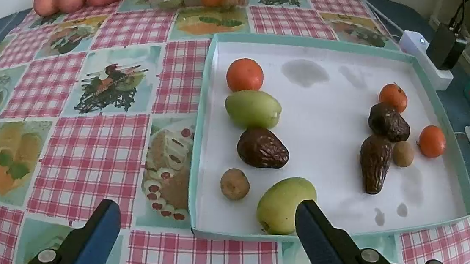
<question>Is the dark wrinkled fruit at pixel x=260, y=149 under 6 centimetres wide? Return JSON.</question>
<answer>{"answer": true}</answer>
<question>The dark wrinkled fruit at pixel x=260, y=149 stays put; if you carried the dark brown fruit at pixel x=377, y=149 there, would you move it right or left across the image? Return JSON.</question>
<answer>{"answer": "left"}</answer>
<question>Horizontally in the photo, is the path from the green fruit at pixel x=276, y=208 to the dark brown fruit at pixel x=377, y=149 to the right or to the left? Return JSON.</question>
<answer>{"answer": "right"}</answer>
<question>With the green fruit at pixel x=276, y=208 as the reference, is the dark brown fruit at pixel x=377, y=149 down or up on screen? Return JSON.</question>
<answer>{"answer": "up"}</answer>
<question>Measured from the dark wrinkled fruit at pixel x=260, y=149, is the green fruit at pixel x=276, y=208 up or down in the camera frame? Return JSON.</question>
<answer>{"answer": "down"}</answer>
